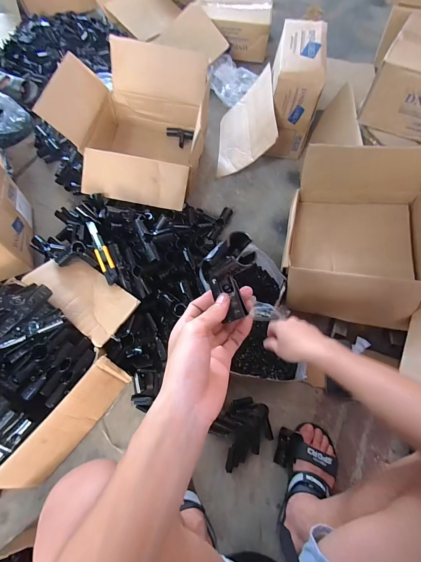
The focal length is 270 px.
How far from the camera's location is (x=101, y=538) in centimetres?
21.4

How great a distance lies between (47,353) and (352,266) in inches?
30.52

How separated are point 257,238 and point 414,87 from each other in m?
0.51

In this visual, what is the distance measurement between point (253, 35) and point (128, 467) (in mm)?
1567

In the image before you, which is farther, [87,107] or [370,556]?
[87,107]

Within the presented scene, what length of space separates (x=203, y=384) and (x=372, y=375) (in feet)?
0.83

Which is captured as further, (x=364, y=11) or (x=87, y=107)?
(x=364, y=11)

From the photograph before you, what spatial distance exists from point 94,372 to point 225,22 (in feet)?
4.75

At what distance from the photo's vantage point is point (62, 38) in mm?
1166

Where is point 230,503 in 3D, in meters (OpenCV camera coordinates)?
(0.045, 0.507, 0.624)

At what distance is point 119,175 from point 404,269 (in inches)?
32.62

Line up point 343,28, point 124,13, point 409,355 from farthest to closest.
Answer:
point 343,28 > point 124,13 > point 409,355

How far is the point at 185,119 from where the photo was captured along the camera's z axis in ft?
3.26

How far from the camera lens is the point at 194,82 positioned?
0.92 m

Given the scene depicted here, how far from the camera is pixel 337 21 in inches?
63.45

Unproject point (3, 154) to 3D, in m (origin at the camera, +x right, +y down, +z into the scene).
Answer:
(-0.734, -0.449, 0.972)

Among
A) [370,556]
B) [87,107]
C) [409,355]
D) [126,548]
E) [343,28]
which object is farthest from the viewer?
[343,28]

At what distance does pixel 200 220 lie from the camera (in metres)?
0.86

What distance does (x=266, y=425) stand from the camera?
2.208 ft

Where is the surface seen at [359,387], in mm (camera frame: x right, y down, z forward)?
(204, 145, 376)

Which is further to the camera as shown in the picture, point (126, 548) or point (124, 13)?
point (124, 13)

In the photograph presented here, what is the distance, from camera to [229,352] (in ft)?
1.07

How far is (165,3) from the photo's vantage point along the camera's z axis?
133.9cm
